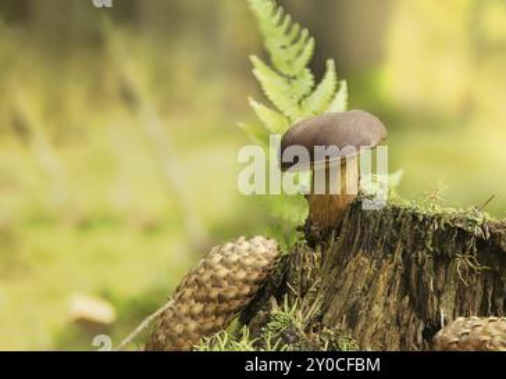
the mushroom located at column 331, row 158 vs the mushroom stem (larger)	the mushroom
longest extent of the brown mushroom cap	7 centimeters
the mushroom stem est. width	3 centimeters
distance the mushroom located at column 331, row 158 to the mushroom stem located at column 332, row 192	4 centimeters
estimated depth of the mushroom stem	84 centimeters
